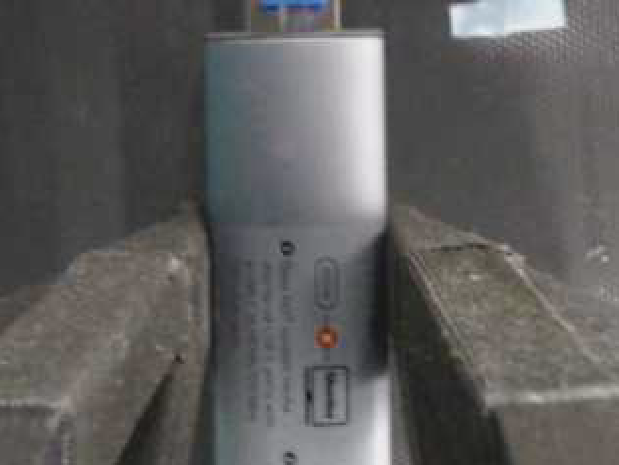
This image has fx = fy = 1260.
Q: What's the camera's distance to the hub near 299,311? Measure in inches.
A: The camera is 6.0 inches from the hub near 299,311.
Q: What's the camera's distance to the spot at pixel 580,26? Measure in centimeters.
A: It's about 18.3 centimeters away.
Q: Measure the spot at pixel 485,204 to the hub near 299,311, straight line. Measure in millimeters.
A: Looks like 44 millimeters.
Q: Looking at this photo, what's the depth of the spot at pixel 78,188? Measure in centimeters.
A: I'd estimate 19.0 centimeters.
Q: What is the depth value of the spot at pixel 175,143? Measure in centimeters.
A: 18.9 centimeters from the camera.
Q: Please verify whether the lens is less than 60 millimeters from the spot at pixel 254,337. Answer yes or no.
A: no
